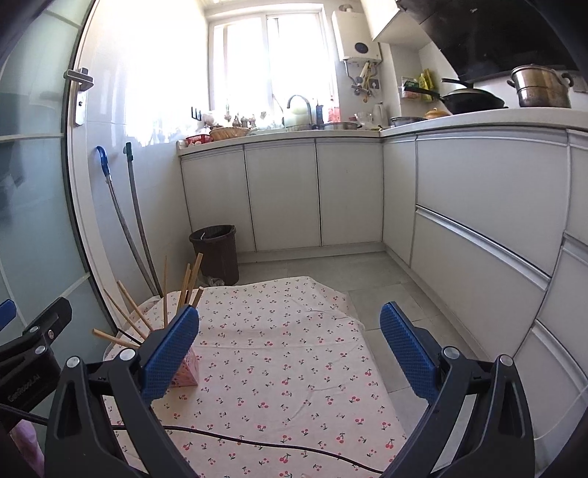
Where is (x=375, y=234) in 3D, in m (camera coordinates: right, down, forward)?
(0.549, -0.060, 1.381)

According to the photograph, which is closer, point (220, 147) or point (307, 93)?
point (220, 147)

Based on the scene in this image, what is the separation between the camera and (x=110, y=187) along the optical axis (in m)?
0.57

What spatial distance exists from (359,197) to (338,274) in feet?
1.55

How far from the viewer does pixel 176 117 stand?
43.86 inches

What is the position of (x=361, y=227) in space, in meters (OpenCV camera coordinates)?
(0.447, -0.102, 1.365)

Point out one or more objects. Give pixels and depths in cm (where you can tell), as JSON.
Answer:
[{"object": "black cable", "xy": [258, 443]}, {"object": "holder", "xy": [187, 371], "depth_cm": 32.9}, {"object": "chopsticks", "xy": [165, 301]}]

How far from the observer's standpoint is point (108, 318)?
460 millimetres

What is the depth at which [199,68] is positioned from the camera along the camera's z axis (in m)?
1.35

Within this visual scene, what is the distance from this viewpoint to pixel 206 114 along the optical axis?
1.53 meters

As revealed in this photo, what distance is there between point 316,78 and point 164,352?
2.11 meters

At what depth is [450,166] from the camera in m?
0.62

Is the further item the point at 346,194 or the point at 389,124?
the point at 389,124

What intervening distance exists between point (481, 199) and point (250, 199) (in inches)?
45.15

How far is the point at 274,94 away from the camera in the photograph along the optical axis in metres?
1.63

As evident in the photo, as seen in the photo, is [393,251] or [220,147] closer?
[220,147]

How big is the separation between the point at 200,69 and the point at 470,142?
1975mm

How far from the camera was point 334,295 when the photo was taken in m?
0.65
